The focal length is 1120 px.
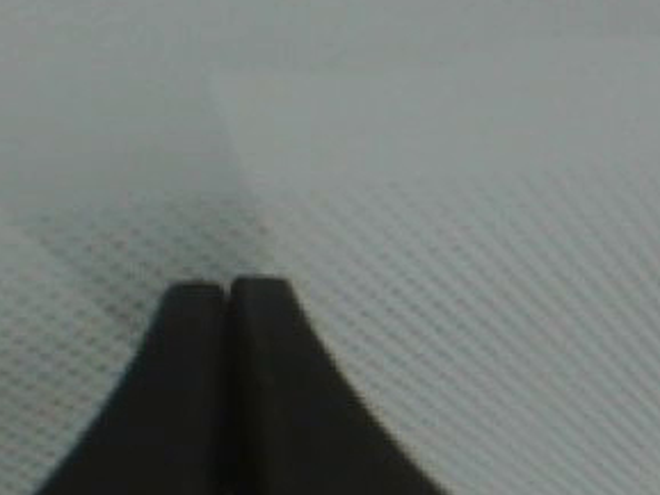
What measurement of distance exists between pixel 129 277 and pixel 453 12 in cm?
4.5

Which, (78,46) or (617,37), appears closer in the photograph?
(78,46)

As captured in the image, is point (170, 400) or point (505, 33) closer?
point (170, 400)

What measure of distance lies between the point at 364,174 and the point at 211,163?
0.018 metres

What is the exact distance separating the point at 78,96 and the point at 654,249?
7.9 centimetres

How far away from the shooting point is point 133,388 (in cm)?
9.5

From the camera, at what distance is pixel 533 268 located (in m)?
0.144

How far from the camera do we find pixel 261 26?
4.26 inches

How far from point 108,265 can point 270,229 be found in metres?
0.018

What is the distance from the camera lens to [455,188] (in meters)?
0.130

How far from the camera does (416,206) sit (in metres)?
0.130

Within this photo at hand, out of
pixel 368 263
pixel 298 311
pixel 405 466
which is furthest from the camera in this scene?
pixel 368 263

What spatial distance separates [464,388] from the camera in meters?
0.154

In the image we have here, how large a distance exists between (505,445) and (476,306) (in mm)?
29

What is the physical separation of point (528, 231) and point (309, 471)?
6.3 cm

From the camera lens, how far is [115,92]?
0.108 meters

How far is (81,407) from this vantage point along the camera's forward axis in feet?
0.437

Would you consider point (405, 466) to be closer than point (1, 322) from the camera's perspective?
Yes

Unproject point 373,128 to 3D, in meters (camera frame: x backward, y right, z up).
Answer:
(-0.121, 0.005, 0.013)

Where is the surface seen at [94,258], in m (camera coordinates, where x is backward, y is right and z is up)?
(-0.120, -0.025, -0.001)

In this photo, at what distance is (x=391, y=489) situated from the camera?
82 mm

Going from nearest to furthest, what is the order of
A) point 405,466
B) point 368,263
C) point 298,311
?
point 405,466, point 298,311, point 368,263

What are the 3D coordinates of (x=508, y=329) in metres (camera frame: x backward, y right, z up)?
(-0.150, 0.022, -0.010)
